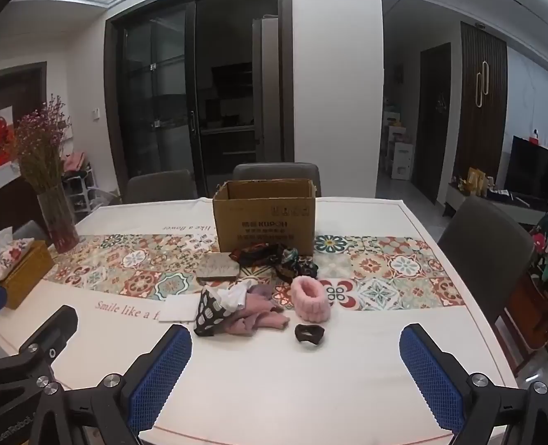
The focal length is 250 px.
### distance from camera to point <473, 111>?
That's 1.85 meters.

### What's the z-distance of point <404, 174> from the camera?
I'd estimate 3.48 meters.

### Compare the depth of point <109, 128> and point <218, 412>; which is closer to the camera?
Point <218, 412> is in front.

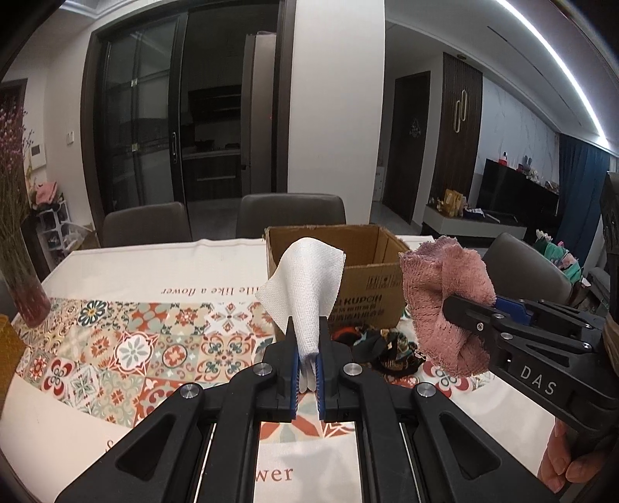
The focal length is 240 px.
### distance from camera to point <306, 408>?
That's 0.29 meters.

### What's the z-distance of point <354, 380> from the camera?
I'd estimate 0.07 meters.

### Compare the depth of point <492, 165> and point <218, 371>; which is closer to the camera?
Point <218, 371> is in front.

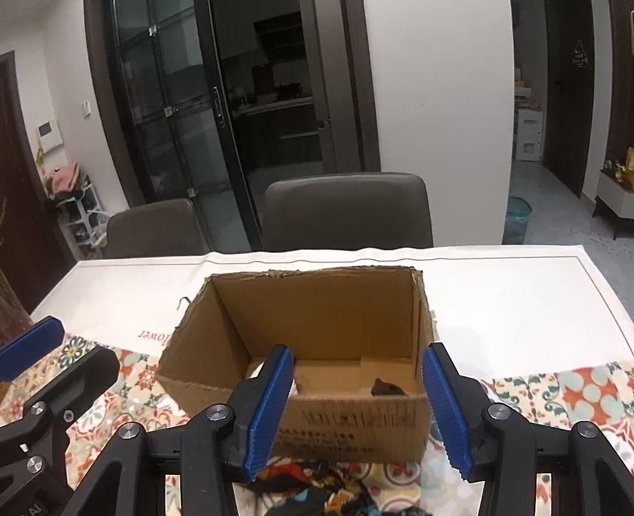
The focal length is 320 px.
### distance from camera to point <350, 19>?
That's 0.98 meters.

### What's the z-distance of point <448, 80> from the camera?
I'd estimate 1.03 meters.

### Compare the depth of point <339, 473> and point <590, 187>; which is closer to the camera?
Point <339, 473> is in front.

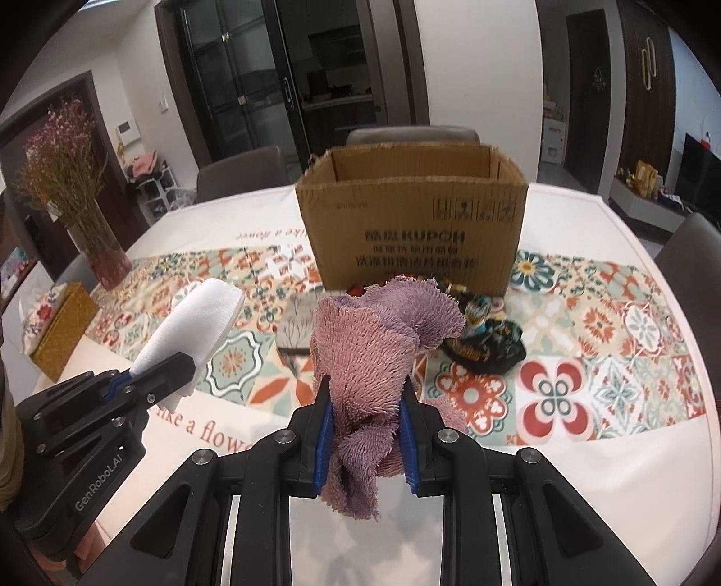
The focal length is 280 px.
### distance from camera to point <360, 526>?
That's 0.17 meters.

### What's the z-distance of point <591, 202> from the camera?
I'd estimate 0.47 meters.

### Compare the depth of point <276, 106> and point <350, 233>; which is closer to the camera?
Point <350, 233> is in front.

